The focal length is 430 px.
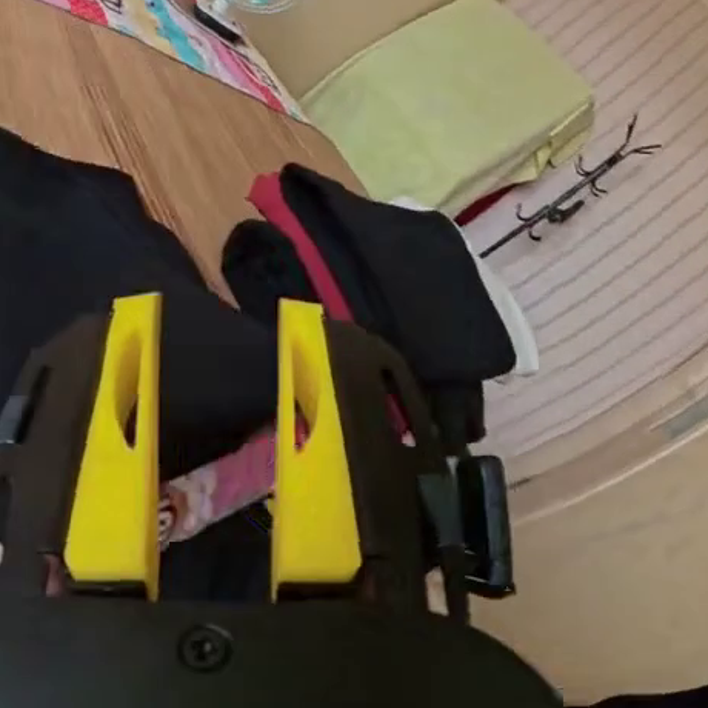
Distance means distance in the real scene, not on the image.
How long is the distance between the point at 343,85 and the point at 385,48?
35.2cm

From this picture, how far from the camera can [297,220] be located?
0.553 meters

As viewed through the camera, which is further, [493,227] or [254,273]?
[493,227]

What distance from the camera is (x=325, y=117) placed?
2412 millimetres

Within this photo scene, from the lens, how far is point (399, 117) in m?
2.275

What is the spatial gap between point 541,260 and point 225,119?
2.356m

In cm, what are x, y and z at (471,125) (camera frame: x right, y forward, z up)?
(71.4, 220.1, 121.1)

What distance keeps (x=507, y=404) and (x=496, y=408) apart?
0.078m

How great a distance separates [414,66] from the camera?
87.78 inches

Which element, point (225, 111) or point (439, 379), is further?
point (225, 111)

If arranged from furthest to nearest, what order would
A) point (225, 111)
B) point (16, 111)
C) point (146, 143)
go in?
point (225, 111) → point (146, 143) → point (16, 111)

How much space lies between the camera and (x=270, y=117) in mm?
1154

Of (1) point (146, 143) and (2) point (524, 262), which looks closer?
(1) point (146, 143)

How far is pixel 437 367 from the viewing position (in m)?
0.535

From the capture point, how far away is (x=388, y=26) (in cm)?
218.2

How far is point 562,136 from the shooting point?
2.304 metres

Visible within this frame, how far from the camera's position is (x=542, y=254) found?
269.4 cm

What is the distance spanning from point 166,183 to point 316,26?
202.3 centimetres

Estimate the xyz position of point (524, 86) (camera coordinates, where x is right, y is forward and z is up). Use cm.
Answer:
(105.4, 213.0, 142.5)

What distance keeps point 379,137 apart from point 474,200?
2.148 ft

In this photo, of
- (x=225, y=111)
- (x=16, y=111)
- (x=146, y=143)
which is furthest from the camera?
(x=225, y=111)

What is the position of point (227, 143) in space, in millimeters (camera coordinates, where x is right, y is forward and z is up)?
(-251, 819, 445)

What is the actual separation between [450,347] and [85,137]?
0.569 metres
